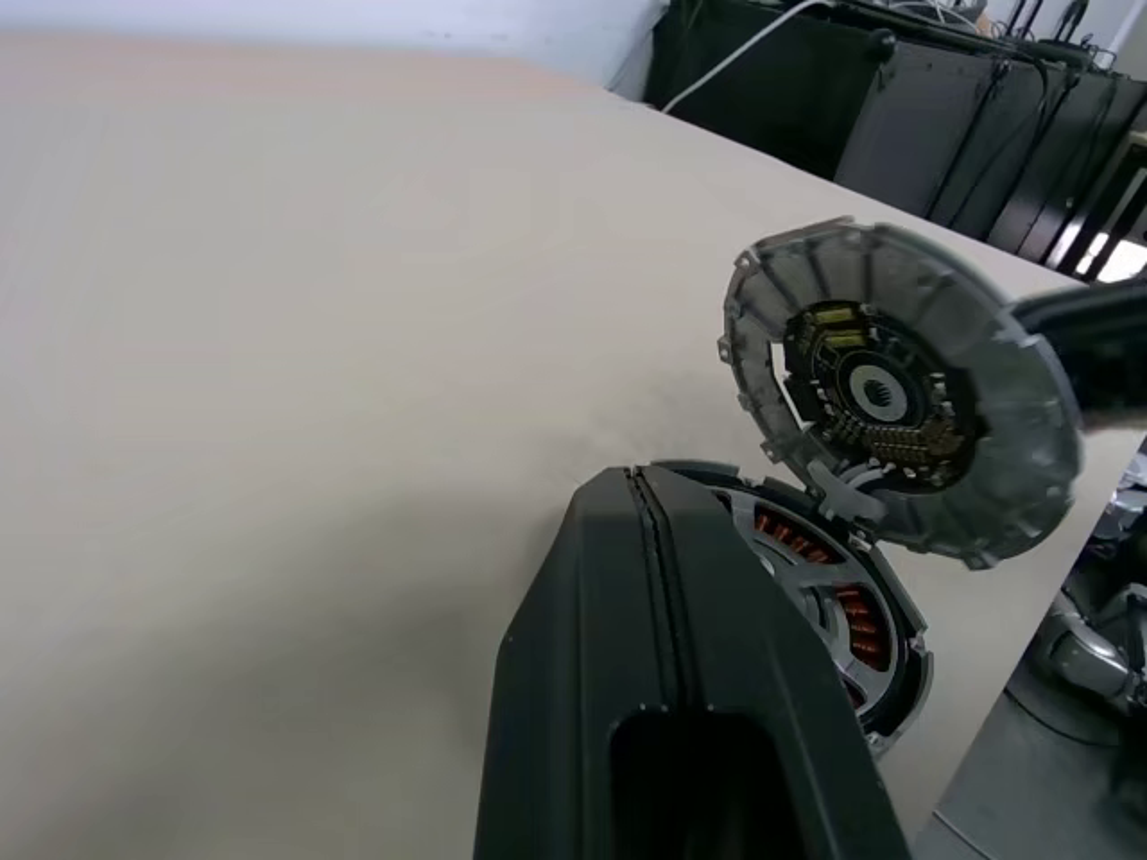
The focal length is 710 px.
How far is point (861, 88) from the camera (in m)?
0.86
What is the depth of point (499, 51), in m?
0.87
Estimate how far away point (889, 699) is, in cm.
15.6
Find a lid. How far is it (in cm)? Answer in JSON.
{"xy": [893, 384], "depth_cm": 14.4}
